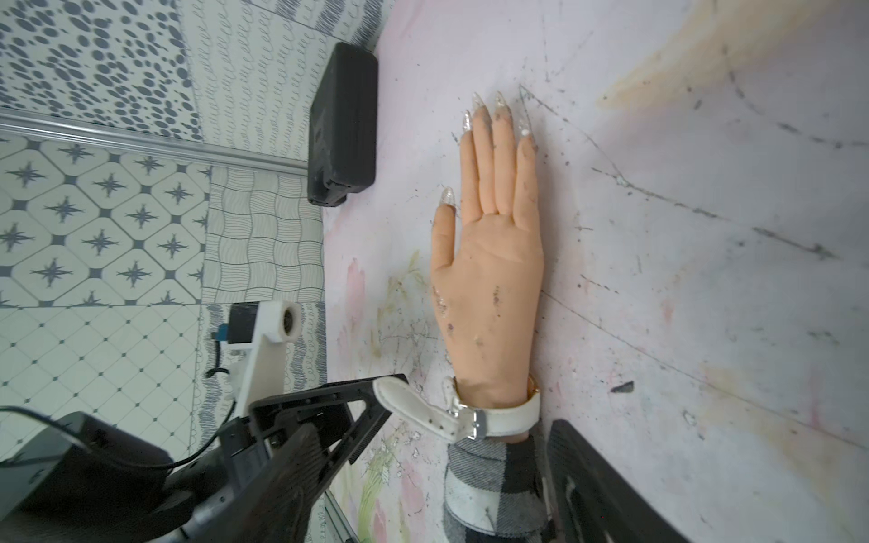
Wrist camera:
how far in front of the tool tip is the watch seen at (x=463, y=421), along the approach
Estimated 5.1 cm.

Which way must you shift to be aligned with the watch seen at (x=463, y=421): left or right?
The watch seen at (x=463, y=421)? right.

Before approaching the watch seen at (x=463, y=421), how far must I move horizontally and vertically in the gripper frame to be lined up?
You'd move 1.7 cm right and 5.8 cm down.

